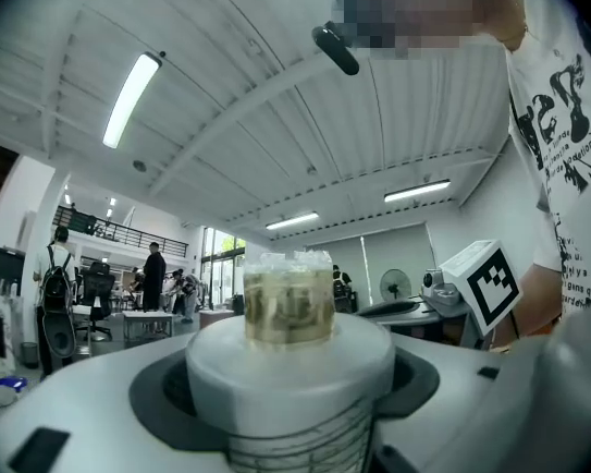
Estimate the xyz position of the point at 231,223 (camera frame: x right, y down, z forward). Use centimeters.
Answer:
(-168.9, -34.5, 416.3)

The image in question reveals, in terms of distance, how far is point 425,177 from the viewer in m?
2.52

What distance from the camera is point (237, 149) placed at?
2.08 metres

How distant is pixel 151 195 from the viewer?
255.6 cm

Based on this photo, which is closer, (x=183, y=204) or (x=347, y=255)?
(x=183, y=204)

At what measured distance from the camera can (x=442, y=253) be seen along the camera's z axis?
3669mm

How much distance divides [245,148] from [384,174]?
7.494 feet

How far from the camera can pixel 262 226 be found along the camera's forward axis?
14.491 feet

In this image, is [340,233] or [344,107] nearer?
[344,107]

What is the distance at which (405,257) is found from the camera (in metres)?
4.25

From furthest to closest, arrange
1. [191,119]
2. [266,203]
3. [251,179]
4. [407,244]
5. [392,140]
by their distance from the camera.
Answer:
[407,244], [266,203], [251,179], [392,140], [191,119]

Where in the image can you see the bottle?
[287,331]

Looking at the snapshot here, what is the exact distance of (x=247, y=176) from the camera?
8.535 feet

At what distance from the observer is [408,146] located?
2.02 metres

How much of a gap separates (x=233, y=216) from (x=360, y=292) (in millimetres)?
4121

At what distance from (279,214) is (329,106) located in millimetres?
2550

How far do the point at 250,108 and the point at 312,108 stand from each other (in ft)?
2.22

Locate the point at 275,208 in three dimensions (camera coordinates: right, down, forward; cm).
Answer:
(-43.1, -61.8, 360.7)
